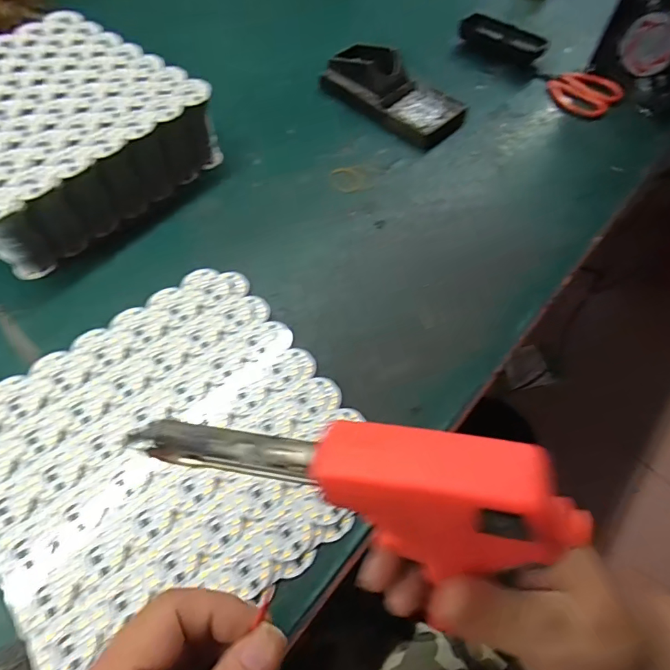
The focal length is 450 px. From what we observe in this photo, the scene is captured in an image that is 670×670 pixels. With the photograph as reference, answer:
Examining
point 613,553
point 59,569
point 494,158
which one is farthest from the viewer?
point 613,553

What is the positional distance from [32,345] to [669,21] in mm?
689

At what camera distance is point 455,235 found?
43.1cm

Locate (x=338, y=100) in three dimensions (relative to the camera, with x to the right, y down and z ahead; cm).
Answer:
(0.4, -27.3, 51.4)

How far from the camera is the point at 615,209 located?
1.465 feet

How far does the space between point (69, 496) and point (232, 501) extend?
0.332 ft

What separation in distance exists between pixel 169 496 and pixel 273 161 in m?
0.331

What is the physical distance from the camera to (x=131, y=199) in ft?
1.328

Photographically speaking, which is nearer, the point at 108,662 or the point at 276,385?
the point at 108,662

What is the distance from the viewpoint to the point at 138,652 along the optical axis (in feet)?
0.545

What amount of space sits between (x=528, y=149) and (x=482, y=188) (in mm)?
71

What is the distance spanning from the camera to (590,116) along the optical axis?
0.510 meters

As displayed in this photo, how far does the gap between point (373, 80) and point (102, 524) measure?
481mm

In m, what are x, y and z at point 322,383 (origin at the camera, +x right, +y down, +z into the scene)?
(-0.009, 0.035, 0.335)

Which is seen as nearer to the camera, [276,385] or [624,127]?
[276,385]

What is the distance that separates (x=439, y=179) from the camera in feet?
1.494

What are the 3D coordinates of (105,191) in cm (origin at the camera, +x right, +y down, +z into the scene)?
(-19.4, -12.2, 38.3)

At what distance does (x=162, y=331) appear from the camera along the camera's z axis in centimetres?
34.8

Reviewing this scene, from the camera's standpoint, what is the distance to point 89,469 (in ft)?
0.975

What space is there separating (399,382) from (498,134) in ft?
1.027

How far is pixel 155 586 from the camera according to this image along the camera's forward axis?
265 millimetres

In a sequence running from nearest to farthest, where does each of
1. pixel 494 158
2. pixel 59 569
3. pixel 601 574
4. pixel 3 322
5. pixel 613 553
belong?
pixel 601 574 → pixel 59 569 → pixel 3 322 → pixel 494 158 → pixel 613 553
